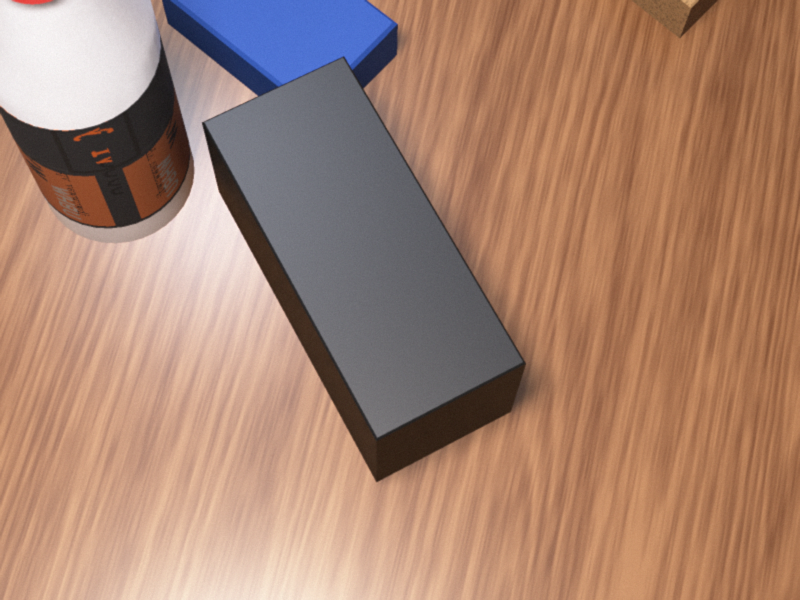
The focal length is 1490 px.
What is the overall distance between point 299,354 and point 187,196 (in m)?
0.08

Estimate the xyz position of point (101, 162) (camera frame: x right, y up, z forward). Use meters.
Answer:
(-0.101, 0.047, 0.506)

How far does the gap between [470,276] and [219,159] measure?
9.9 cm

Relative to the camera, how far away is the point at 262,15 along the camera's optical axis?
576mm

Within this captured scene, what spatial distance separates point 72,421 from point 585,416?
0.619 feet

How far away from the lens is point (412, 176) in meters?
0.52

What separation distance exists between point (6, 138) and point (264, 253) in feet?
0.42

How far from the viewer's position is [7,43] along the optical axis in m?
0.45

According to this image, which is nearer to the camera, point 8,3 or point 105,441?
point 8,3

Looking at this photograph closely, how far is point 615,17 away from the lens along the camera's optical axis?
0.61 meters

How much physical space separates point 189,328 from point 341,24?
0.428ft

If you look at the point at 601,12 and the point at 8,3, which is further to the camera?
the point at 601,12

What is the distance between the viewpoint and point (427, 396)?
490 mm

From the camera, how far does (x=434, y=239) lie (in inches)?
20.02

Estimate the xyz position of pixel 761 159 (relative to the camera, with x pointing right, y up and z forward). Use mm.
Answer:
(142, 55, 588)

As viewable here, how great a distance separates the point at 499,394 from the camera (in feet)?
1.69

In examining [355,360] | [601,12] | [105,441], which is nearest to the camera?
[355,360]

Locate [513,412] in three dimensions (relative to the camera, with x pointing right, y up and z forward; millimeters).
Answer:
(42, -42, 552)

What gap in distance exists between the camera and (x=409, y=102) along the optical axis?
1.950 feet

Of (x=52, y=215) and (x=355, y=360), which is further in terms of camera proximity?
(x=52, y=215)

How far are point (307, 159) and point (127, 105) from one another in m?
0.07

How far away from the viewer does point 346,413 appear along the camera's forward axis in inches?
20.75

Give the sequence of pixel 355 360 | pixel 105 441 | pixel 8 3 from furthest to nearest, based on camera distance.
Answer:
pixel 105 441
pixel 355 360
pixel 8 3
